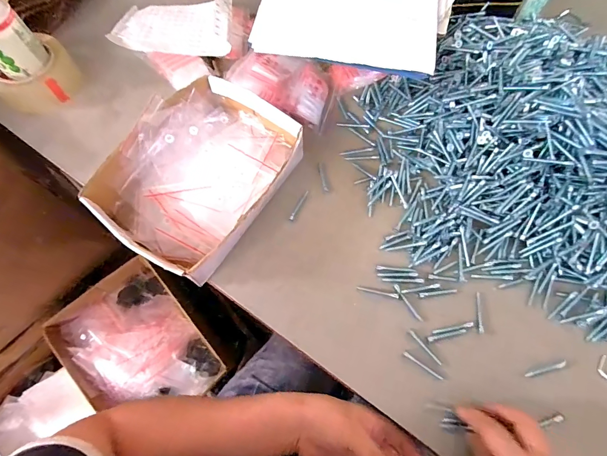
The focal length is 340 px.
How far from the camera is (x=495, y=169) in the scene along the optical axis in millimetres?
438

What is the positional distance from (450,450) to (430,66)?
41.4 cm

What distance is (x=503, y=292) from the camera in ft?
1.349

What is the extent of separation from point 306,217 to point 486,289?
0.780 ft

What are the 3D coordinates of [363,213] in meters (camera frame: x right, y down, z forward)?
(0.078, -0.019, 0.441)

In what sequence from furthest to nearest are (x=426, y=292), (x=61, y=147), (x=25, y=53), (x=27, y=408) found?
(x=27, y=408) > (x=61, y=147) > (x=25, y=53) > (x=426, y=292)

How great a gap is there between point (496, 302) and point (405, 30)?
35.0cm

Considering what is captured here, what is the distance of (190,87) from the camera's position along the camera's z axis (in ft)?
1.462

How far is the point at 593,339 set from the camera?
39.4cm

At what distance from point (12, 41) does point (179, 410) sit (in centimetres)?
50.1

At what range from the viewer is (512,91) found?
428 millimetres

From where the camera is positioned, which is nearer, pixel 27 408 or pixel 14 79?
pixel 14 79

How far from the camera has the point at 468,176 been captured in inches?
17.34

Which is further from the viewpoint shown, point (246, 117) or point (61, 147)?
point (61, 147)

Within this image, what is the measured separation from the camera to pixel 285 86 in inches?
19.10

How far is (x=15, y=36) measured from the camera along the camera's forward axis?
1.430ft

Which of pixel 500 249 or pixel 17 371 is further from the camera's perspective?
pixel 17 371

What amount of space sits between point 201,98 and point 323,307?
31.9cm

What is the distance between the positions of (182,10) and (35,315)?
652mm

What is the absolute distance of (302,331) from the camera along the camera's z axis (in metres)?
0.412

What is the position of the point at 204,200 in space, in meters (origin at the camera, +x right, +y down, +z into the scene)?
(-0.124, -0.035, 0.426)

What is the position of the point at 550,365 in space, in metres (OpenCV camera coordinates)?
(0.272, 0.151, 0.373)

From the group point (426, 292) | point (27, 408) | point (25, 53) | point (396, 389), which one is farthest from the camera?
point (27, 408)
